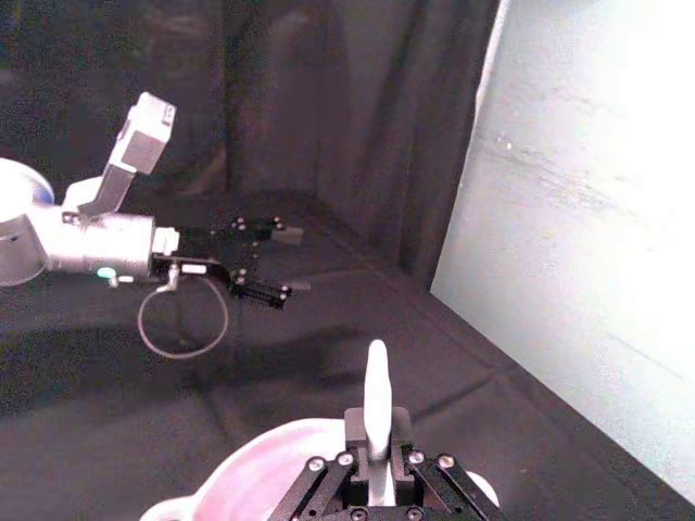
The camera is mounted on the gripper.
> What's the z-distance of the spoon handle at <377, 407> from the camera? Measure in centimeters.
14.5 cm.
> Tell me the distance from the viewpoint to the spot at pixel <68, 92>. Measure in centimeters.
68.9 cm.
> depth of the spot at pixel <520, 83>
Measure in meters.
0.808 m.
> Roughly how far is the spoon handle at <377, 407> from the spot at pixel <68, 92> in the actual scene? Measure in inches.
30.9 in.
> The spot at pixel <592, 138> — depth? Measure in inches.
28.1 in.
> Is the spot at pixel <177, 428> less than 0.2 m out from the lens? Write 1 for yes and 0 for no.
0
